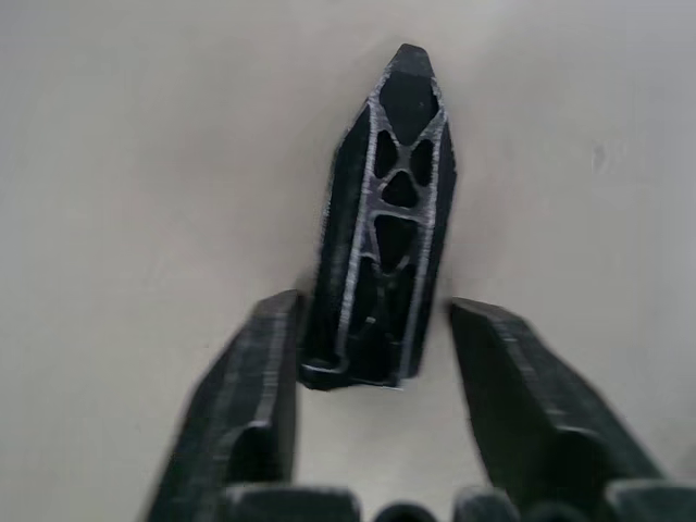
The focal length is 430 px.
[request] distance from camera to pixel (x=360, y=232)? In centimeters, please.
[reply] Roughly 8.6 centimeters.
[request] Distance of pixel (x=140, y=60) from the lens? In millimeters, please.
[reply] Roughly 94 millimeters.
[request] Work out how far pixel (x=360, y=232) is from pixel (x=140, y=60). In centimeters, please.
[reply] Roughly 6.3 centimeters.
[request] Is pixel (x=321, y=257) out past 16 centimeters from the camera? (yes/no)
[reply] No.
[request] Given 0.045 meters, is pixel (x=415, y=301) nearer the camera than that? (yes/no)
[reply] No.
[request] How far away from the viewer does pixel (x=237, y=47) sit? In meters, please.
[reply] Roughly 0.094 meters.
